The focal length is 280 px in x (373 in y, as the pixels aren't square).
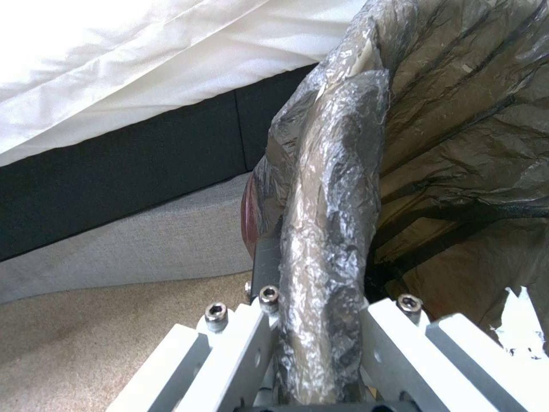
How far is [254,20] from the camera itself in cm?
32.4

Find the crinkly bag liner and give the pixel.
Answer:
(331, 229)

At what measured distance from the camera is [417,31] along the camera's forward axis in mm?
145

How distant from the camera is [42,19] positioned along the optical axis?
26.0cm

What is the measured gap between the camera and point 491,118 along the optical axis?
0.198m

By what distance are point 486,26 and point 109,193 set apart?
19.23 inches

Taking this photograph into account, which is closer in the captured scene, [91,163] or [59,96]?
[59,96]

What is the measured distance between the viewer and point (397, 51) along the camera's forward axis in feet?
0.447

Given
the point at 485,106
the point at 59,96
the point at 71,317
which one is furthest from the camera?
the point at 71,317

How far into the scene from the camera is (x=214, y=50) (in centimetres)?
33.2

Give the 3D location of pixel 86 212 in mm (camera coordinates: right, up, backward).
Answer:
(-311, -2, -457)

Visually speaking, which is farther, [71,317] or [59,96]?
[71,317]

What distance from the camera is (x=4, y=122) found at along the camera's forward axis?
0.301 meters

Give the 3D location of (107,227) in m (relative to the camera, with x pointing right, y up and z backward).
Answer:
(-0.289, -0.022, -0.482)

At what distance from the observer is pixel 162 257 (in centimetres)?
54.5

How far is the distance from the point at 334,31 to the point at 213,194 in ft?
0.920

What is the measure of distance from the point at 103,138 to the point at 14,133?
9.7 cm
